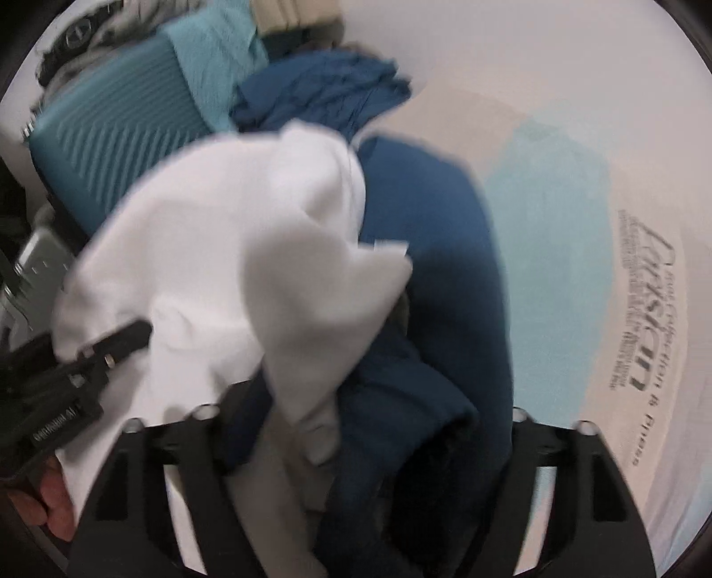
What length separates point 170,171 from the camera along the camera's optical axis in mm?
112

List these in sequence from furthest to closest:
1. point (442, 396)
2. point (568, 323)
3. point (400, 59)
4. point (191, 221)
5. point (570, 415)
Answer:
point (400, 59) → point (568, 323) → point (570, 415) → point (191, 221) → point (442, 396)

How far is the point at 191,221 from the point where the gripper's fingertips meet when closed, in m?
0.107

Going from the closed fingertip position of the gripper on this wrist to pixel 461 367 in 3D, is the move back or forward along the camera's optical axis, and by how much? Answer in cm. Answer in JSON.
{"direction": "back", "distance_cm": 4.9}

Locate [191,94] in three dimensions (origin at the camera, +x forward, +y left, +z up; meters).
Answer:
(0.230, 0.212, 0.243)

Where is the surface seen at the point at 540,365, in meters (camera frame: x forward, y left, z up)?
(0.149, -0.118, -0.050)

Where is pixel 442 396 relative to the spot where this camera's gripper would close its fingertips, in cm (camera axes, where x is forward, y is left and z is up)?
(-5.4, -2.4, 0.4)

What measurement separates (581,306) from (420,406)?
17.3 cm

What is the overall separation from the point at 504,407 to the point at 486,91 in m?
0.411

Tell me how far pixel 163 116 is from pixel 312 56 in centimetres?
20.7

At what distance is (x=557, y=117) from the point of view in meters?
0.255

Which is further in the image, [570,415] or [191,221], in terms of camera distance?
[570,415]

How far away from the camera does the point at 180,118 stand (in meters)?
0.236

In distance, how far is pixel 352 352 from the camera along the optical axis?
8.1cm

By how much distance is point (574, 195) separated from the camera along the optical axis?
0.199 meters

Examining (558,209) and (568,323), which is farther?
(558,209)

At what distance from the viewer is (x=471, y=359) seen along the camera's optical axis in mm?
81

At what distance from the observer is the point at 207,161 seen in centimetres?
11.4

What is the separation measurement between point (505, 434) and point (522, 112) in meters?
0.378

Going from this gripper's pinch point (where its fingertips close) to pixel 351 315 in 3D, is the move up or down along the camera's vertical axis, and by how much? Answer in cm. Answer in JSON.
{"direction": "up", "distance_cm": 2.9}

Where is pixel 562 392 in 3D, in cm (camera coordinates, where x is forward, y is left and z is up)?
(13.8, -13.5, -6.9)

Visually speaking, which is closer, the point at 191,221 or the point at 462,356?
the point at 462,356

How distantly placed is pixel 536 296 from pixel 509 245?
0.045m

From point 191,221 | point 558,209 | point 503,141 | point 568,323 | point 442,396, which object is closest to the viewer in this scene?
point 442,396

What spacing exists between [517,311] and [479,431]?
4.80 inches

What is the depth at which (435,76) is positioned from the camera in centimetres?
31.3

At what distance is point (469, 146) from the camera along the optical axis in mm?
240
